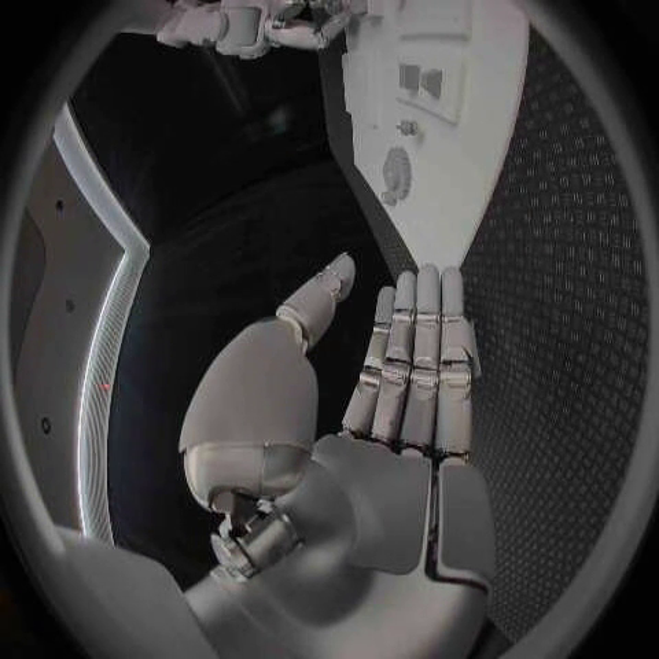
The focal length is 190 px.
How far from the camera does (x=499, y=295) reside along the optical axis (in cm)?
12.8

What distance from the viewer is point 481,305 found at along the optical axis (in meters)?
0.154

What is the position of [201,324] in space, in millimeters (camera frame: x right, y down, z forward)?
(-584, -20, 723)

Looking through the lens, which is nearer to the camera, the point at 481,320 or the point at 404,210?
the point at 481,320

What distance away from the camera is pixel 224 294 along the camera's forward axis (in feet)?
2.514

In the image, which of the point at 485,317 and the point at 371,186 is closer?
the point at 485,317

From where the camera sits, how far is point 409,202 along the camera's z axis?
0.230 meters

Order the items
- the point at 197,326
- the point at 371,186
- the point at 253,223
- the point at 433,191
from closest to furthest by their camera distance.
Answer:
the point at 433,191, the point at 371,186, the point at 197,326, the point at 253,223

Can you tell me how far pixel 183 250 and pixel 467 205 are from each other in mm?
1259

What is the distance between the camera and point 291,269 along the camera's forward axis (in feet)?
2.631

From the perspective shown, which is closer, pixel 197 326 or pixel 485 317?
pixel 485 317

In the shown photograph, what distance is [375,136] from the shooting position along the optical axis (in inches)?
10.31

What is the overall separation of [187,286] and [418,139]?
104.6 cm

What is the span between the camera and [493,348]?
146mm

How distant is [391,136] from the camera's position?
8.33 inches

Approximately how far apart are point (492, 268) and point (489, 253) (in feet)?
0.036

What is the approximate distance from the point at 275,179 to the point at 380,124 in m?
0.989

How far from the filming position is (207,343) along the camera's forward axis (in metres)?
0.696

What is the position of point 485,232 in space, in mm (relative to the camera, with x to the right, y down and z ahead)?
(135, -69, 126)

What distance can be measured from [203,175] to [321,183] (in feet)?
2.262

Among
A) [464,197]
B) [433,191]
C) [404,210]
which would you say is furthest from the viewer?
[404,210]

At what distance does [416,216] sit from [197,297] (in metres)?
0.938

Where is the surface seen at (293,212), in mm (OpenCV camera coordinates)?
(-206, -493, 901)
